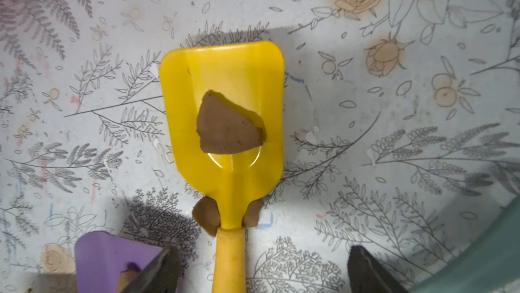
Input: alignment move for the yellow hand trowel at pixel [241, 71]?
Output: For the TCP to aim directly at the yellow hand trowel at pixel [241, 71], the required in-plane correction is 1.4 centimetres left and 6.0 centimetres up.
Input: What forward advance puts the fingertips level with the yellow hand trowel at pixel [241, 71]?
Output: In the pointing direction, the distance still to close between the jaws and the yellow hand trowel at pixel [241, 71] is 6.4 centimetres.
